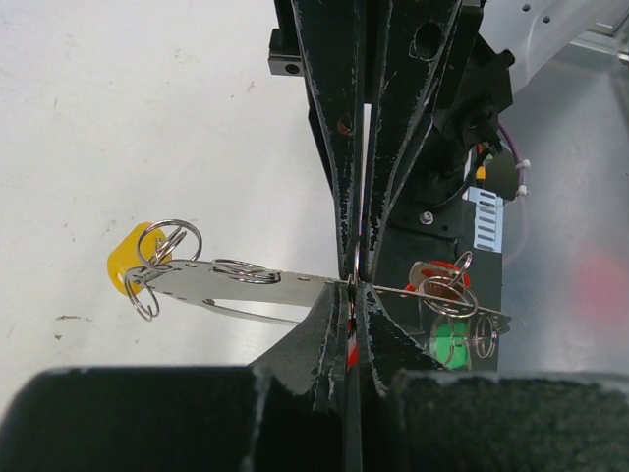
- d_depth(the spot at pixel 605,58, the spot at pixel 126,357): 7.5 inches
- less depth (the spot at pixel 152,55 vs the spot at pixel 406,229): the spot at pixel 406,229
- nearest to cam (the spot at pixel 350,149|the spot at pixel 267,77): the spot at pixel 350,149
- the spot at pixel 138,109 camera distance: 17.9 inches
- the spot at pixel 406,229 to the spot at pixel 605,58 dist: 16.1 inches
